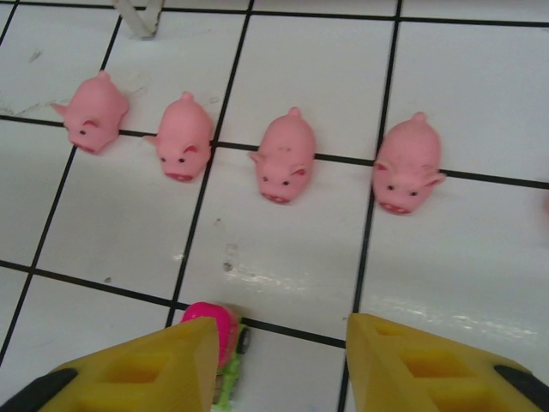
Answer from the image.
With the gripper opened to 9.4 cm, will the pigs fit between the fingers? (Y/N)
Answer:
Y.
What's the distance from my viewpoint to the pigs in centimeters? Round it.
Answer:
18 cm.
